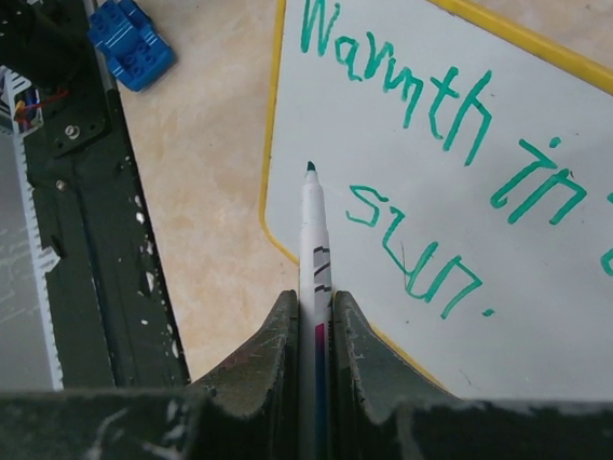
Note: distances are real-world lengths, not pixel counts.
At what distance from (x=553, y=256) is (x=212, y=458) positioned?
0.20 metres

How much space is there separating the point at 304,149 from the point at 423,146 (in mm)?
85

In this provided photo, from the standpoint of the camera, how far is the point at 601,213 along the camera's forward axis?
17.1 centimetres

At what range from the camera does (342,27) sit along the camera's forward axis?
0.22 meters

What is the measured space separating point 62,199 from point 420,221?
375mm

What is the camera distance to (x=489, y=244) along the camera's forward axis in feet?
0.70

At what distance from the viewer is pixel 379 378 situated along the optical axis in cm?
7.9

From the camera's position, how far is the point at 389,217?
256 millimetres

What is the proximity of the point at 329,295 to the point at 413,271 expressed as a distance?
0.14 meters

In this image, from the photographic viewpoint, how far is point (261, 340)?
0.10 m

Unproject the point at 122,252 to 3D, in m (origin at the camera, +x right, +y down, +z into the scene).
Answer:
(-0.167, 0.020, 0.434)

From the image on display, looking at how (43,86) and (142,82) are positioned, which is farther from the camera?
(43,86)

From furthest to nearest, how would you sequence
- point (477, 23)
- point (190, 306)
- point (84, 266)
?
1. point (84, 266)
2. point (190, 306)
3. point (477, 23)

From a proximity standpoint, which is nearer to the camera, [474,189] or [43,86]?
[474,189]

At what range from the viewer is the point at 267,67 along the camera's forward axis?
0.42 meters

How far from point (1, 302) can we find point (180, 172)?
222 millimetres

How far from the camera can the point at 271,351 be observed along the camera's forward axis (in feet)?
0.30

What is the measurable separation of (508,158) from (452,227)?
4.9cm

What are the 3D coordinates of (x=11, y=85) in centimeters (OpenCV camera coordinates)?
(-32.6, -15.9, 53.5)

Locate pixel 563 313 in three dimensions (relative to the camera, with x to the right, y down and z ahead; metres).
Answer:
(0.116, 0.038, 0.202)

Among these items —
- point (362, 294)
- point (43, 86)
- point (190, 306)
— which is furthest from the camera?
point (43, 86)

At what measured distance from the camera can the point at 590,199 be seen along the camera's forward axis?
0.562 feet
